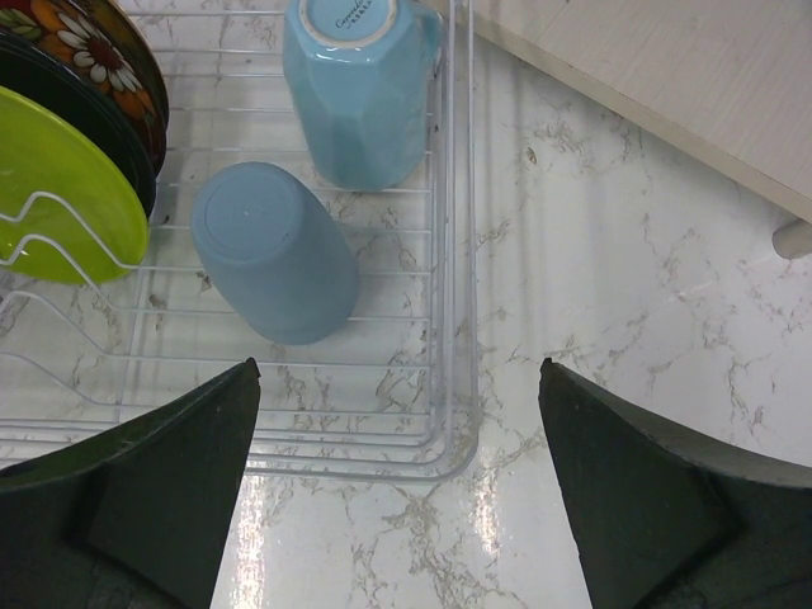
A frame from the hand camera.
Query: Would you say the gripper sits to the left of the light blue cup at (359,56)?
Result: no
Query: In the wrist camera image, does the light blue cup need to be moved right or left to be at the lime-green plate at (46,155)?
Result: left
Query: If the black plate at (32,72) were picked up and set down at the light blue cup, which way would it have moved across the image: left or right?
Result: right
Query: On the screen, which way vertically is the lime-green plate at (46,155) from the light blue cup? Up or down?
Result: down
